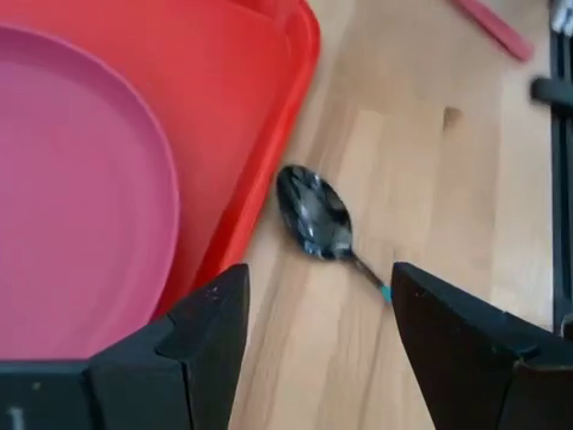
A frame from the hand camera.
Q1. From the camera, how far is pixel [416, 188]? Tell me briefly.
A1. The camera is 27.3 cm from pixel [416, 188].

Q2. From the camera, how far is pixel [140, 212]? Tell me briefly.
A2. The camera is 21.3 cm from pixel [140, 212].

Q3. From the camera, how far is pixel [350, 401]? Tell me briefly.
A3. The camera is 20.6 cm from pixel [350, 401].

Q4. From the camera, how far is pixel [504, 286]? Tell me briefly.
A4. The camera is 25.3 cm from pixel [504, 286].

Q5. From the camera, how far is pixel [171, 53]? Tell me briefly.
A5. The camera is 28.0 cm from pixel [171, 53].

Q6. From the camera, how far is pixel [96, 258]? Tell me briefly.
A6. The camera is 20.5 cm from pixel [96, 258].

